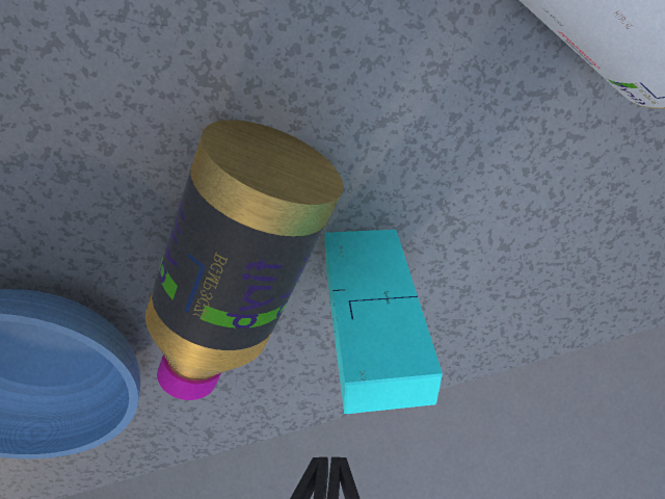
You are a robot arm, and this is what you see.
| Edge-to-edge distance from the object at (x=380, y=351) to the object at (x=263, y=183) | 1.2 cm |
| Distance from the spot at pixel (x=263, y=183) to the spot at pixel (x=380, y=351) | 7.8 cm |
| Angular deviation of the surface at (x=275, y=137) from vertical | 0° |
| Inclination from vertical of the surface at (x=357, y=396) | 90° |
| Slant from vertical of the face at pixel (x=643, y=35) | 49° |
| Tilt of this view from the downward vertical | 38° |
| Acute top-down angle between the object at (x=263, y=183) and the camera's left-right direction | 67° |
